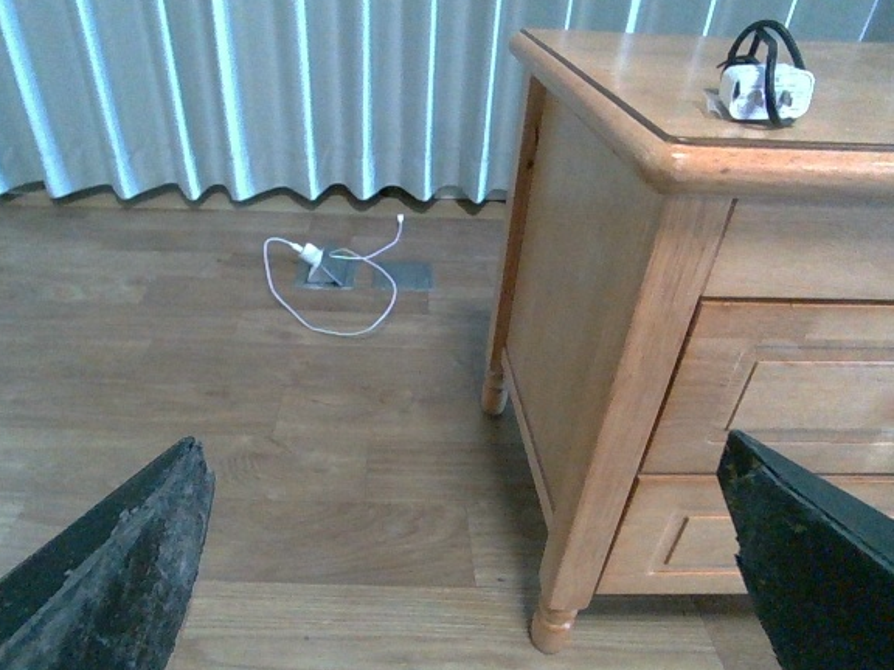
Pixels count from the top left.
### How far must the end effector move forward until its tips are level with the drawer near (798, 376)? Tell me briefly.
About 260 mm, forward only.

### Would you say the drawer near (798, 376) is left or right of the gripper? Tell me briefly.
The drawer near (798, 376)? right.

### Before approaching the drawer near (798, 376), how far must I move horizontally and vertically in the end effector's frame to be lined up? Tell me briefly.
Move 256 mm to the right and 154 mm down.

